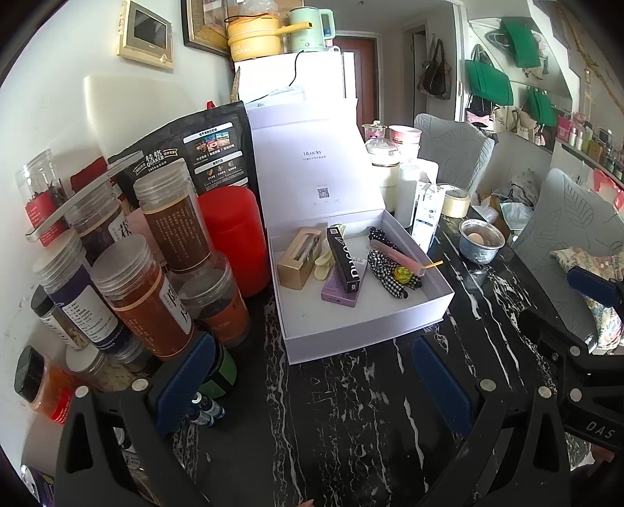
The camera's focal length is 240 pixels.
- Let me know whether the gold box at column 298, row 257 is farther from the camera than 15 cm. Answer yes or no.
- Yes.
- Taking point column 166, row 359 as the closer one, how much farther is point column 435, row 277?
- 11.5 cm.
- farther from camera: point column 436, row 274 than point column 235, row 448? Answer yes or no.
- Yes.
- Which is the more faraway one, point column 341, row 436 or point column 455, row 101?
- Point column 455, row 101.
